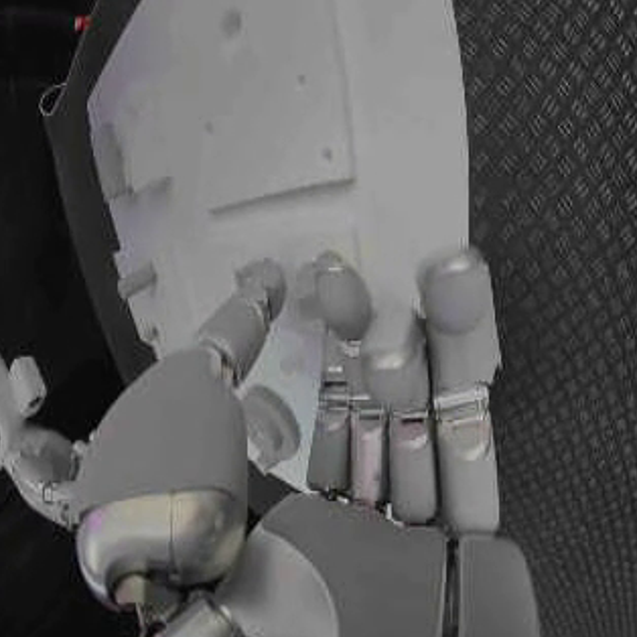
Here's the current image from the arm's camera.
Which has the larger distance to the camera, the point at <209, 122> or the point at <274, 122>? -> Probably the point at <209, 122>.
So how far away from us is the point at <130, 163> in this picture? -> It's about 20 centimeters away.
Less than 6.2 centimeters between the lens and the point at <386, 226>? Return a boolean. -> False
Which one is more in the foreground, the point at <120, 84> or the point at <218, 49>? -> I'd say the point at <218, 49>.
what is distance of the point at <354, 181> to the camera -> Estimated at 13 centimeters.
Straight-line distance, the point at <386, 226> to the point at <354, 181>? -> Somewhere around 2 centimeters.
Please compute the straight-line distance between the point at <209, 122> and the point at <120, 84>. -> ~15 centimeters
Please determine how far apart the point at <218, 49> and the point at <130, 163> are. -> Around 14 centimeters.
